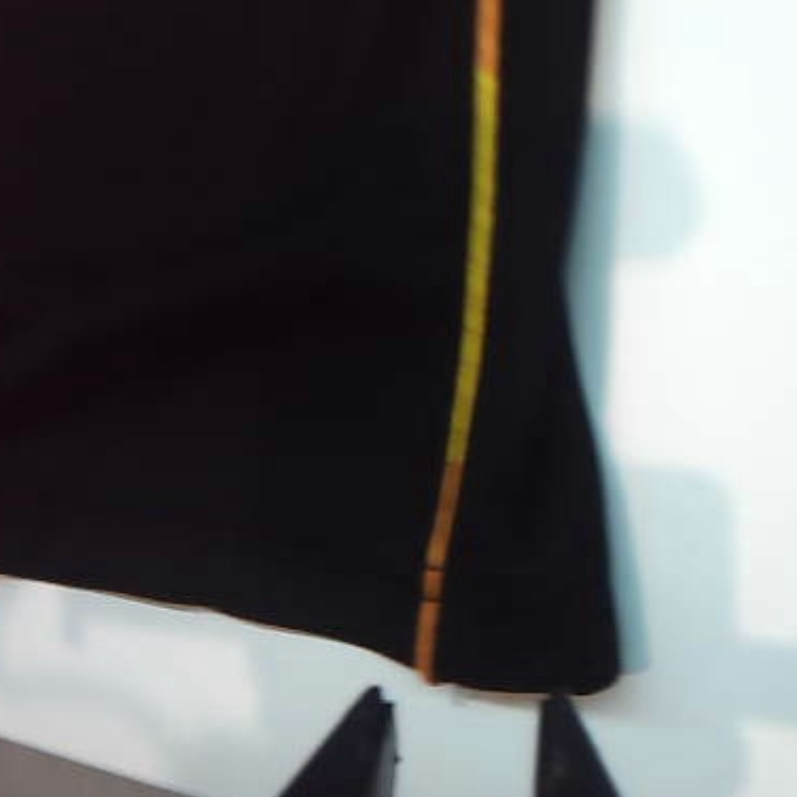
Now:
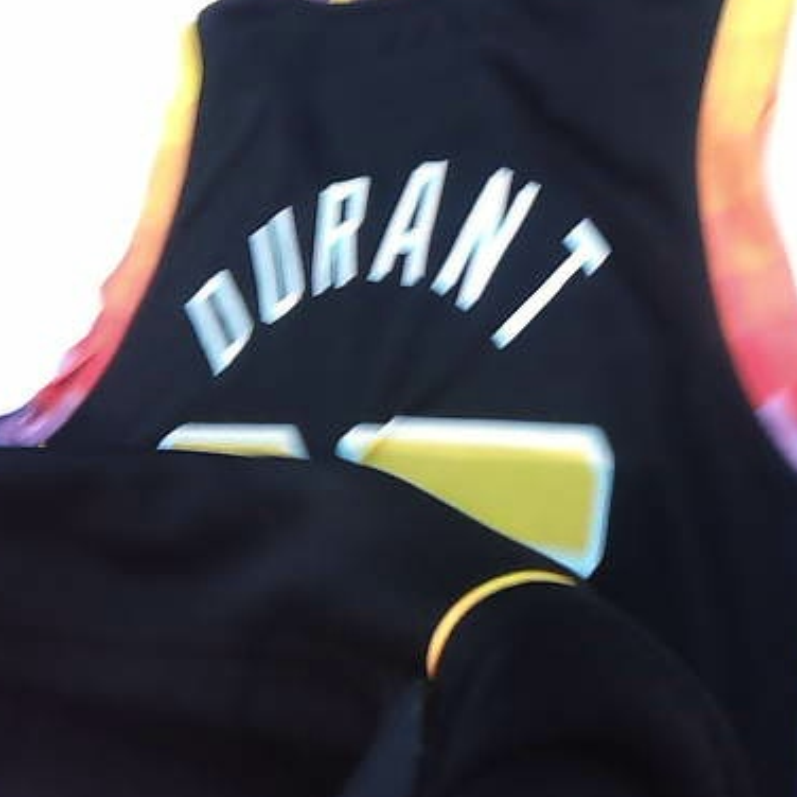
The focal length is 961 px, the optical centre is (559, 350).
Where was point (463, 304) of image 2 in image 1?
out of view
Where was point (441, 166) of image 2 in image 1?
out of view
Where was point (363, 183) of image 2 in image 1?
out of view
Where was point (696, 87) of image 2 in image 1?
out of view
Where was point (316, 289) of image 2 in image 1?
out of view
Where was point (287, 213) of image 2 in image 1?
out of view
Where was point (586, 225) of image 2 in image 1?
out of view
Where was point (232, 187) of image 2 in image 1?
out of view
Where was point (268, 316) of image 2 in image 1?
out of view
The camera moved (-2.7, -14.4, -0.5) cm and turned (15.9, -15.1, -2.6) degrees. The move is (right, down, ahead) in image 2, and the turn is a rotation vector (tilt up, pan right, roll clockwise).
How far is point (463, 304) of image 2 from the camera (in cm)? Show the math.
In image 1: out of view, so can't triangulate
Depth by eye ≈ 32.1 cm
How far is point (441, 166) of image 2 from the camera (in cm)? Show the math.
In image 1: out of view, so can't triangulate
Depth by eye ≈ 34.5 cm
